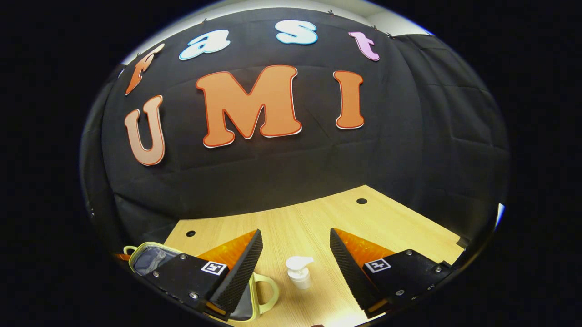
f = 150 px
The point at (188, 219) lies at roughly 57 centimetres from the camera.
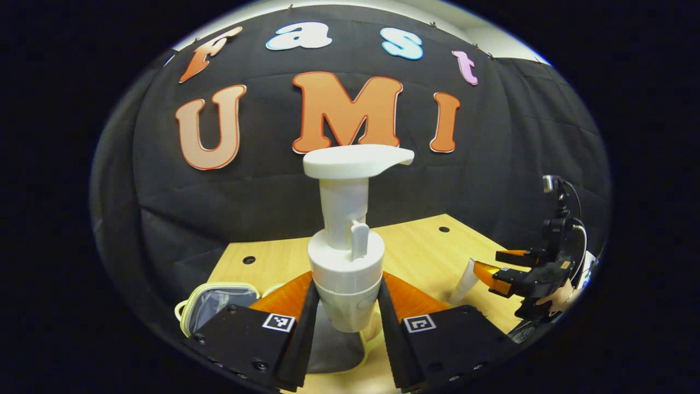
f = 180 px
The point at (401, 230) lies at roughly 75 centimetres from the camera.
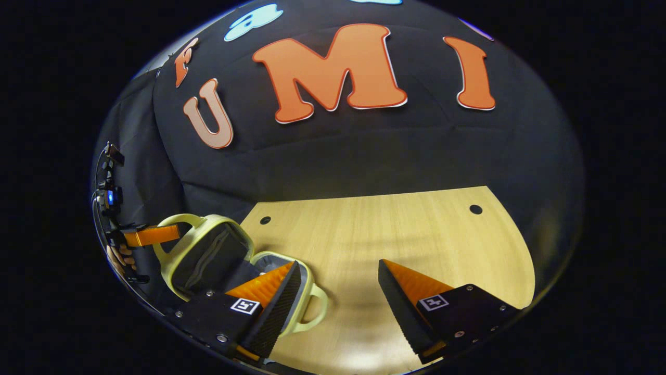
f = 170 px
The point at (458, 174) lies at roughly 50 centimetres from the camera.
